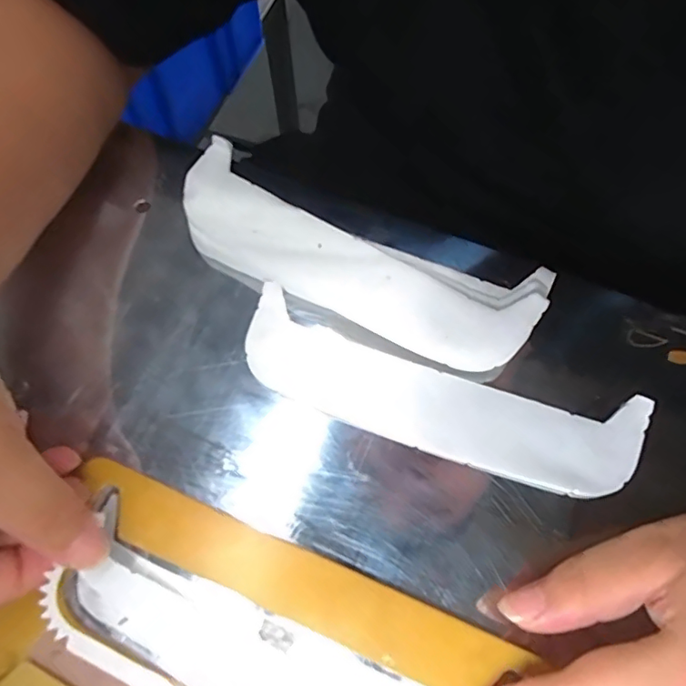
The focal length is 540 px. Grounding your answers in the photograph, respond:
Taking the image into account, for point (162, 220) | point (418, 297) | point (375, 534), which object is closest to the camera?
point (375, 534)

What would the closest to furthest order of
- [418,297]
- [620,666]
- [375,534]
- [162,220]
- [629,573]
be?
[620,666]
[629,573]
[375,534]
[418,297]
[162,220]

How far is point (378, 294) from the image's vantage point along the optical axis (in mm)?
272

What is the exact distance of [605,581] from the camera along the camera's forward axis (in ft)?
0.663

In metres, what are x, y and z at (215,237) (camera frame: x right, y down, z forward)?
(-0.067, -0.055, 0.286)

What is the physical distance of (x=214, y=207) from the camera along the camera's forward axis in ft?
0.958

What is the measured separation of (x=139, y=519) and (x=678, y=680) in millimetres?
213

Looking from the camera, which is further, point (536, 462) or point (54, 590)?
point (536, 462)

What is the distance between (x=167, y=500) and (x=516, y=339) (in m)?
0.182

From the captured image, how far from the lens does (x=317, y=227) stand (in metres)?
0.288

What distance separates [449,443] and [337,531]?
0.220 ft

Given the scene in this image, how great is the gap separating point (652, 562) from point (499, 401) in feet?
0.302

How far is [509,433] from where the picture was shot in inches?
10.16

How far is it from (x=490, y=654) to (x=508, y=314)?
14.9cm

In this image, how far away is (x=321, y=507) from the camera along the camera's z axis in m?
0.249

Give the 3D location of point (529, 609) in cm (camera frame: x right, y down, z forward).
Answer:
(7.2, 10.3, 20.9)

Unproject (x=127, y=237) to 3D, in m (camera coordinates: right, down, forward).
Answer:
(-0.124, -0.061, 0.314)

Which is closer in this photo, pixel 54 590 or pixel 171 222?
pixel 54 590

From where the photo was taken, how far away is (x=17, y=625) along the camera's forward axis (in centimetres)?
22.4

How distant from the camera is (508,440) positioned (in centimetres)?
25.7

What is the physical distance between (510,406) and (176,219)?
0.213 meters

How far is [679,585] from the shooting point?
185mm

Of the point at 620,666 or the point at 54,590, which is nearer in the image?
the point at 620,666
